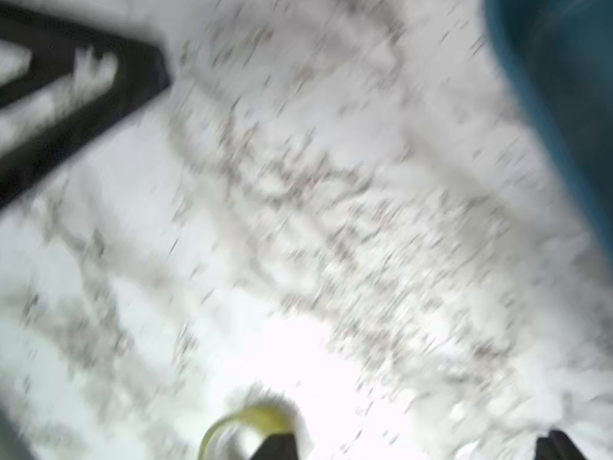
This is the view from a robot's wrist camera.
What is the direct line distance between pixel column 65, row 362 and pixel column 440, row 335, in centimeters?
22.1

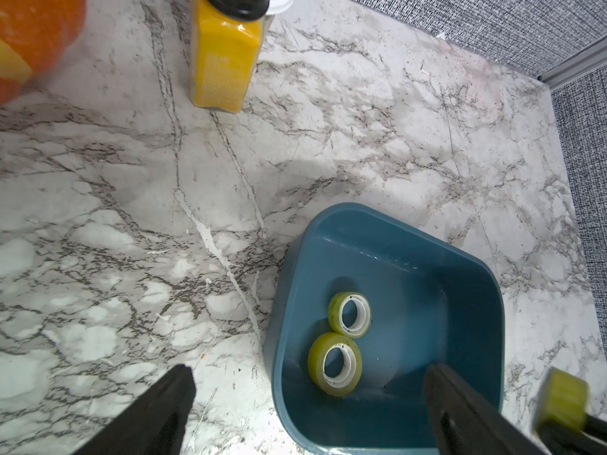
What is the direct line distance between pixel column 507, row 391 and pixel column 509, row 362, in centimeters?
3.7

